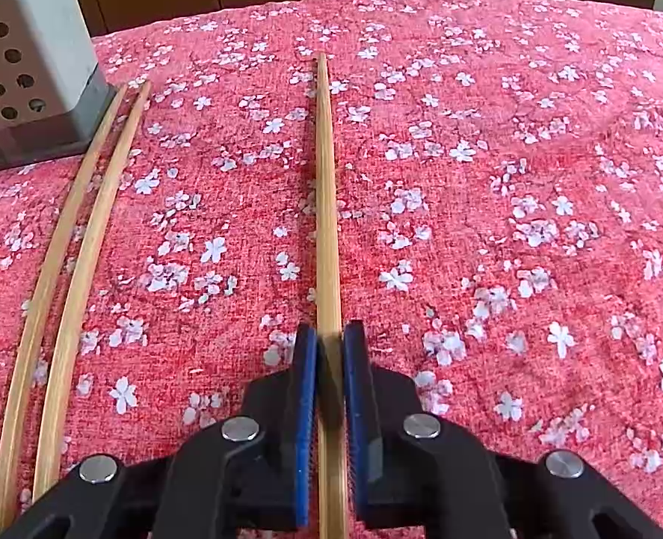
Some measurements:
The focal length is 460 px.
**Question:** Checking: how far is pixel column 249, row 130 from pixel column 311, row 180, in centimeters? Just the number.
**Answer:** 4.5

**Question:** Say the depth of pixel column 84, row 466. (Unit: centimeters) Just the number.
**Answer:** 6.8

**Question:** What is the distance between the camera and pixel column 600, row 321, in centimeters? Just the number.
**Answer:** 13.1

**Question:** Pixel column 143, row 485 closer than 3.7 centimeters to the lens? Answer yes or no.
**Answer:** no

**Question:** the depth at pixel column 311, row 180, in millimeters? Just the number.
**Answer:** 176

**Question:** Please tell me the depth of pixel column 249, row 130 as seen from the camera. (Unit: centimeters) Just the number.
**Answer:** 19.8

